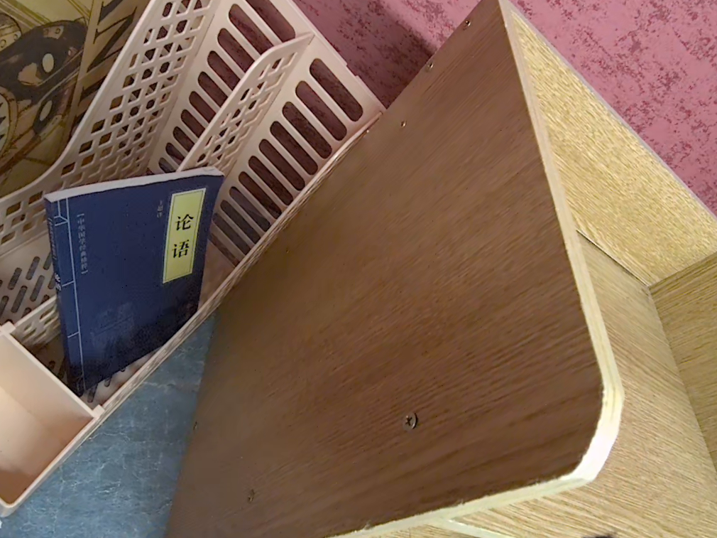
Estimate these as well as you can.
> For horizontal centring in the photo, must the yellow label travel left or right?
right
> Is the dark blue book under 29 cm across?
yes
